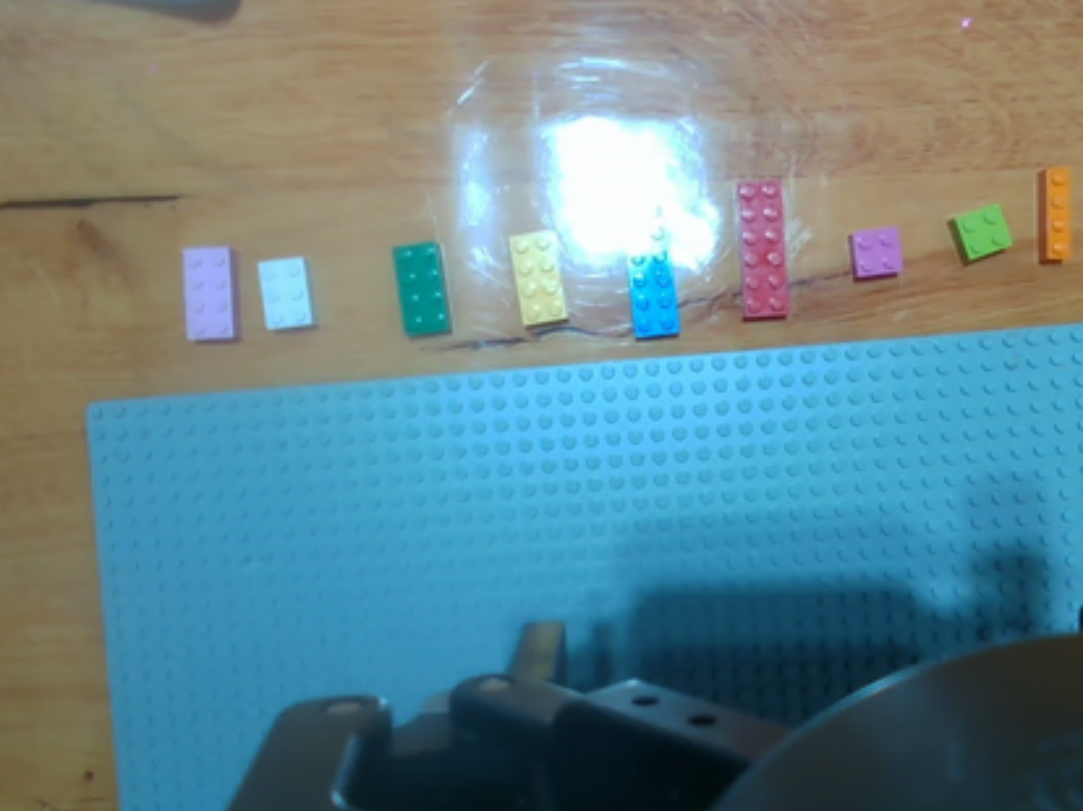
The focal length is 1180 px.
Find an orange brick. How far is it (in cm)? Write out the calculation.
Position in the image: (1055, 176)
Edge pixels: (1054, 168), (1054, 260)
Size in pixels = 260 − 168 = 92 px
True size ≈ 3.2 cm
Distance from the camera = focal length × true size / size in pixels = 1180 × 3.2 / 92 = 41.0 cm
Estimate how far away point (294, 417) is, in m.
0.424
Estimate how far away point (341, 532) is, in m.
0.425
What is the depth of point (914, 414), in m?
0.424
